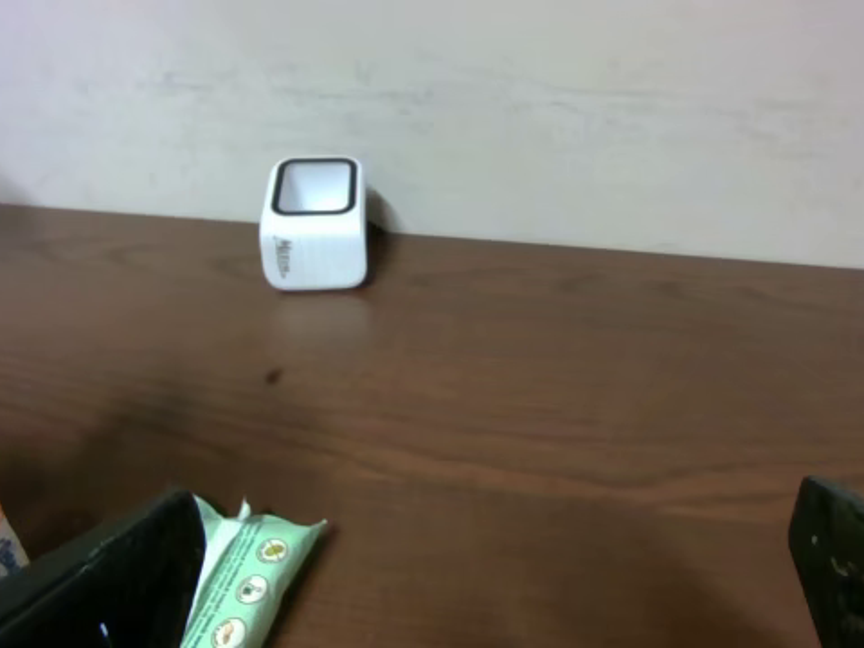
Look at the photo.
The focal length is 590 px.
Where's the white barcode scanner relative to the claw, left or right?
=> For alignment with the white barcode scanner, the direction of travel is left.
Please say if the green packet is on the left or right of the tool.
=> Relative to the gripper, the green packet is on the left.
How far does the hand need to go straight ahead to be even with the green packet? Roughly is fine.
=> The gripper's remaining advance to be level with the green packet is 117 millimeters.
